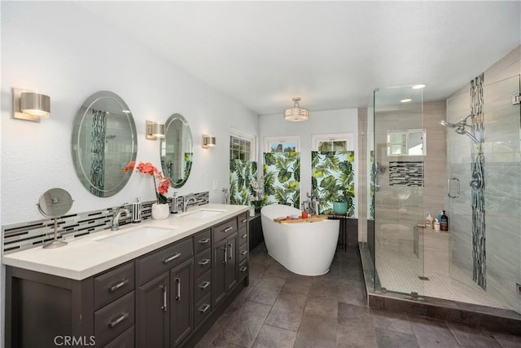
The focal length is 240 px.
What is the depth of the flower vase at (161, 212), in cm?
220.7
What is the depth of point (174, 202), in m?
2.440
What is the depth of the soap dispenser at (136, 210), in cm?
201.8
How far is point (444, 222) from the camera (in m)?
3.654
